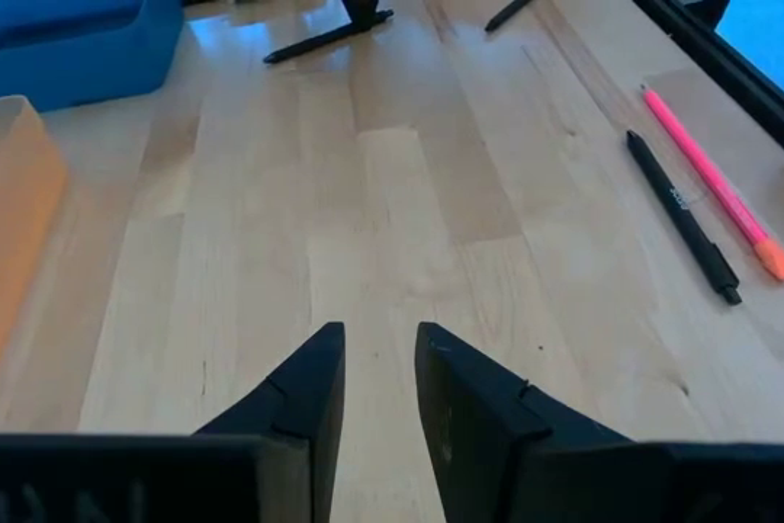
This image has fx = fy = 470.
Input: L/R offset to the pen at 710,260 from the tips? Use millimetres.
Output: right: 203 mm
Input: How far forward of the tool tip is the pen at 710,260, along the tool axis? Use millimetres.
Output: approx. 158 mm
